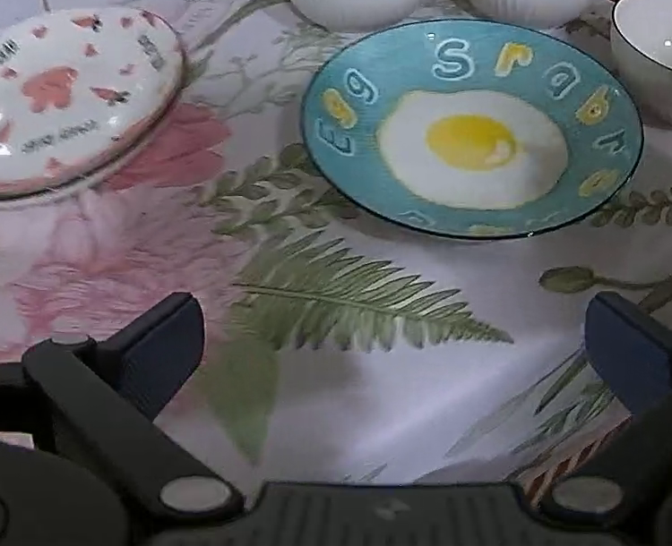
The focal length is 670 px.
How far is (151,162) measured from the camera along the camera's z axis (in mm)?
400

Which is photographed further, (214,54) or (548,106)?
(214,54)

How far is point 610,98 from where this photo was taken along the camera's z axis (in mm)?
375

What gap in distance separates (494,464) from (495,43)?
0.274 metres

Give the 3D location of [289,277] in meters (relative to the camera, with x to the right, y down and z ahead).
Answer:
(-0.023, 0.003, 0.339)

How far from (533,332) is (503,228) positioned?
5.7 centimetres

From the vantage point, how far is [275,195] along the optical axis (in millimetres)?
376

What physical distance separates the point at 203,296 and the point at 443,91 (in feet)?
0.673

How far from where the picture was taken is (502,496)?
0.213 ft

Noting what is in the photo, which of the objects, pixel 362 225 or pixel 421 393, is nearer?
pixel 421 393

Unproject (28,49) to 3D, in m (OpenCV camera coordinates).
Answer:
(-0.238, -0.160, 0.450)

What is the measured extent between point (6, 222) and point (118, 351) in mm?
310

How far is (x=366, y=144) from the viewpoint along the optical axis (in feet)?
1.275

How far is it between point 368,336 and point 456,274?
57 mm

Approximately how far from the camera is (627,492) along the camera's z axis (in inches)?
2.49

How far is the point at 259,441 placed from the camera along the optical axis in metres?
0.284

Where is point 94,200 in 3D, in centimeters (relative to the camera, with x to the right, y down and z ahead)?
(-14.5, -4.0, 38.2)

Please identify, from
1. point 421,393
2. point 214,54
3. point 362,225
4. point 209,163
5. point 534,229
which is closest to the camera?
point 421,393

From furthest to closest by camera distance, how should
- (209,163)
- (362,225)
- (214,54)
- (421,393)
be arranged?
1. (214,54)
2. (209,163)
3. (362,225)
4. (421,393)

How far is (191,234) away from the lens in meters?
0.362

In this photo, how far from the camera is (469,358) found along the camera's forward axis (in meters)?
0.303

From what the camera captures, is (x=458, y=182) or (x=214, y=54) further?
(x=214, y=54)

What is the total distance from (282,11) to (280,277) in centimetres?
26.6
